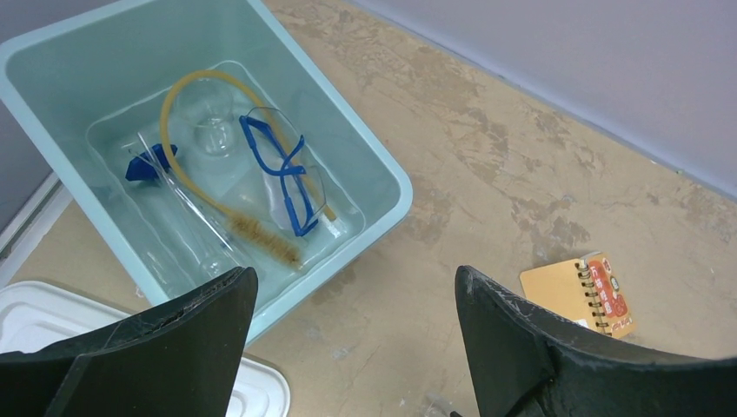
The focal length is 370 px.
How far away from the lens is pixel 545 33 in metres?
0.505

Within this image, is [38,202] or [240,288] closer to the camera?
[240,288]

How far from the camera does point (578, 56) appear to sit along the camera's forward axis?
1.696 ft

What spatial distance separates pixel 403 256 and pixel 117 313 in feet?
0.996

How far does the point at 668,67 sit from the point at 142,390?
638mm

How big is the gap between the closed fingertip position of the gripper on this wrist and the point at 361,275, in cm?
29.1

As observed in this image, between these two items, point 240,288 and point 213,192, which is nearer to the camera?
point 240,288

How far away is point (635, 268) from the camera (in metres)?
0.532

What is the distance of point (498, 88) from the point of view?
0.571 m

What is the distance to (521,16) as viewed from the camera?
1.626 feet

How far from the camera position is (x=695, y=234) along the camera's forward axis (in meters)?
0.578

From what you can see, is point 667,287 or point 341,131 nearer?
point 341,131

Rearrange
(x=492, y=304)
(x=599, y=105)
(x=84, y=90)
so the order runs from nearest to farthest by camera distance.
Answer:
(x=492, y=304) → (x=84, y=90) → (x=599, y=105)

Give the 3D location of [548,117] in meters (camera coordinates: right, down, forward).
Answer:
(0.272, -0.147, 0.577)

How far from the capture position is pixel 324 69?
51.0 centimetres

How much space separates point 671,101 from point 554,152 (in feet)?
0.556

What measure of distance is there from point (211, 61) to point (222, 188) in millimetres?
144

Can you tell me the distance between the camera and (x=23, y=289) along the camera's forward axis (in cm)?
34.6

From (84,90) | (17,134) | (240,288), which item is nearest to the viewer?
(240,288)

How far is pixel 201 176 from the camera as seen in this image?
0.422 metres

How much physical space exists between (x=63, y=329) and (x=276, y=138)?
11.04 inches

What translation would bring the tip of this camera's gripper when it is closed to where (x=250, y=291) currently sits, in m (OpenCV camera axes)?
(-0.039, 0.005, -0.007)

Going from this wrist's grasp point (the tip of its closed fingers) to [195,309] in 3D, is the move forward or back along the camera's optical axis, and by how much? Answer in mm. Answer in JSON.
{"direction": "back", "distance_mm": 52}

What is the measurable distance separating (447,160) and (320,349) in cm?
29.1

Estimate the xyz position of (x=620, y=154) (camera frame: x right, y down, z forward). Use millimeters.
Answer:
(393, -92, 591)

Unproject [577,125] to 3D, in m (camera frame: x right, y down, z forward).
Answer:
(0.322, -0.137, 0.587)

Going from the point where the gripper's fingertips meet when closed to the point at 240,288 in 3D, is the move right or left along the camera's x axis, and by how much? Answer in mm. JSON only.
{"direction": "left", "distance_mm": 38}
